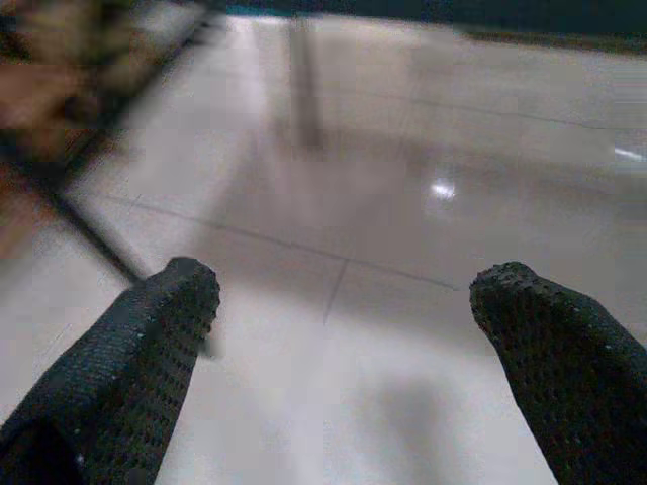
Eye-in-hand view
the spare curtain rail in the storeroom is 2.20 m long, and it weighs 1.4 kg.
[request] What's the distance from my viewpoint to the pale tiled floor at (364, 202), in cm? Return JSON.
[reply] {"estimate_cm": 88.4}
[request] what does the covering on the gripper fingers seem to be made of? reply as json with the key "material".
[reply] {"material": "fabric"}
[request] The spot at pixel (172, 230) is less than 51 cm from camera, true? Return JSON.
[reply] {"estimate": false}
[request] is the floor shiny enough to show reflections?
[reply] yes, it is
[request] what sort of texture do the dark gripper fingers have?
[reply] a bumpy, woven-looking mesh
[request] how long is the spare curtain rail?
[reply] the spare curtain rail is 2.20 m long.
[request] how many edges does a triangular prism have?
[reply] nine edges
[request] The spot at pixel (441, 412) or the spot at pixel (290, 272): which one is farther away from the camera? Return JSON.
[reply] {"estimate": "spot at pixel (290, 272)"}
